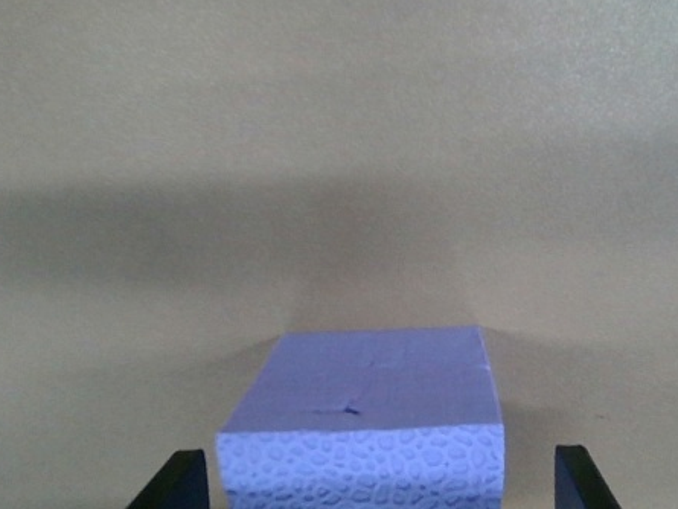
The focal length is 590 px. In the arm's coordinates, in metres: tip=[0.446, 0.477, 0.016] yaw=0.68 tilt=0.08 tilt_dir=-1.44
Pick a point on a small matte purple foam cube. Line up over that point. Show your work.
Small matte purple foam cube: pixel (361, 450)
Where the gripper would land: (382, 457)
Error right in the picture ≈ 0.001 m
Error up in the picture ≈ 0.026 m
Picture right, in the arm's axes = (cos(yaw), sin(yaw)) = (cos(0.68), sin(0.68)) = (0.778, 0.629)
Picture up, in the arm's axes = (-sin(yaw), cos(yaw)) = (-0.629, 0.778)
Move = error right · picture right + error up · picture up = 0.001 · (0.778, 0.629) + 0.026 · (-0.629, 0.778) = (-0.016, 0.021) m
Goal = tip + move = (0.446, 0.477) + (-0.016, 0.021) = (0.430, 0.498) m
Length of the move = √((-0.016)² + 0.021²) = 0.026 m
Already lined up (within 0.02 m)? 0.026 ≥ 0.02, so no
